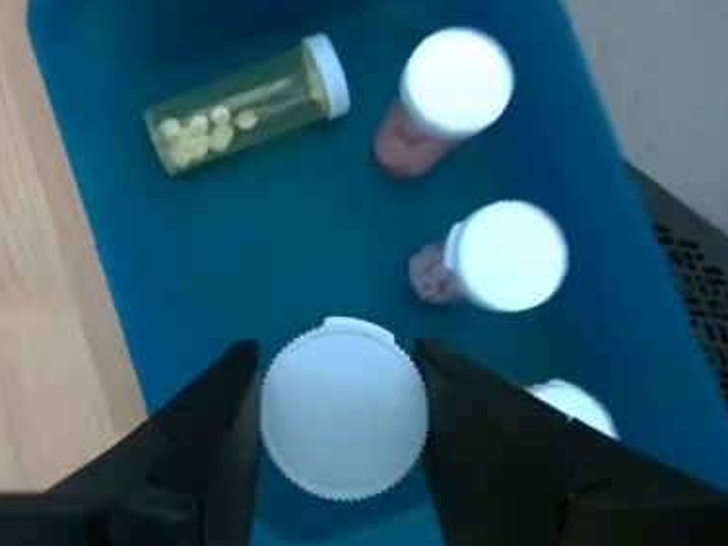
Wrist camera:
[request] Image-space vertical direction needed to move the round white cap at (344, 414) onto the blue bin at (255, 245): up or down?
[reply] Up
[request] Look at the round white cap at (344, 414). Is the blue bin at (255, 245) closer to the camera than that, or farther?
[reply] Farther
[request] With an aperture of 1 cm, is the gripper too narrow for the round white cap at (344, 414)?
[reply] Yes
